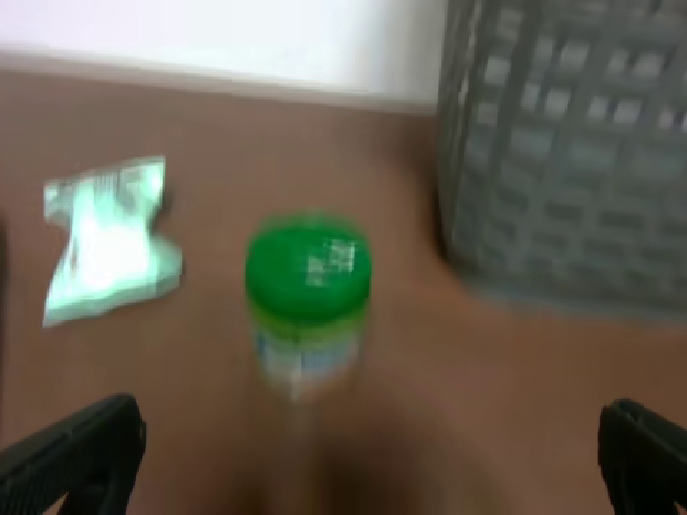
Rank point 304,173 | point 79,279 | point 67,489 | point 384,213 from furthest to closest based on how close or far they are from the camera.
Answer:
point 304,173 > point 384,213 > point 79,279 > point 67,489

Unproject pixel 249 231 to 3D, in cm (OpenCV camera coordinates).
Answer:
(-7.4, -2.1, 38.0)

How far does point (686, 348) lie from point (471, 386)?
17.4 centimetres

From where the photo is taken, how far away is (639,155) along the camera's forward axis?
0.753ft

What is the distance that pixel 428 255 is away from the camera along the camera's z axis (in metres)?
0.374

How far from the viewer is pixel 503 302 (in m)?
0.337

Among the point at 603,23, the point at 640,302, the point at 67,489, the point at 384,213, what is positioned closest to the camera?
the point at 67,489

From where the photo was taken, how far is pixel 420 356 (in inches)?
11.75

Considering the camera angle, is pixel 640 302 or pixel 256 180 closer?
pixel 640 302

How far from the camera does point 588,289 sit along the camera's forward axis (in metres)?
0.315

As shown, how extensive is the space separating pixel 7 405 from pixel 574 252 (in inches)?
13.28

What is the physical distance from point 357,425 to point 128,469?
182 millimetres

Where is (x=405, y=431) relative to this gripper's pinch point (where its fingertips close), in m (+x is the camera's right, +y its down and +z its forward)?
(0.030, 0.064, 0.165)

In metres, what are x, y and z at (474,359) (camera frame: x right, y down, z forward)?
(0.086, 0.067, 0.300)

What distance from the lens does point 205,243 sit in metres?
0.363

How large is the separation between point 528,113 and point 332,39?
0.396m

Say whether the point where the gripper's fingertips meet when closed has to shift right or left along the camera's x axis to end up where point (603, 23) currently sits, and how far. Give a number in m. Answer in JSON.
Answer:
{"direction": "right", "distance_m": 0.105}

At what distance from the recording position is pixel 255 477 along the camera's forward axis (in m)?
0.236

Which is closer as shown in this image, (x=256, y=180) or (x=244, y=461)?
(x=244, y=461)

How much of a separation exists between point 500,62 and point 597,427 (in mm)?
217

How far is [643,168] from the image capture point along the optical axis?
235 mm

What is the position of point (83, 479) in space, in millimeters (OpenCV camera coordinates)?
(-45, 38, 82)

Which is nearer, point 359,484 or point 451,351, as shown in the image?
point 359,484

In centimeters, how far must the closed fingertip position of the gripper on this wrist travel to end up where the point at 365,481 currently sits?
16.5

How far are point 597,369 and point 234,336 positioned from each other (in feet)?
0.791

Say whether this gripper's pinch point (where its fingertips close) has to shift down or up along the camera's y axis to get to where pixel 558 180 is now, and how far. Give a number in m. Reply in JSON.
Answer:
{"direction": "up", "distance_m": 0.076}

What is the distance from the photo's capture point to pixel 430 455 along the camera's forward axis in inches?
9.83
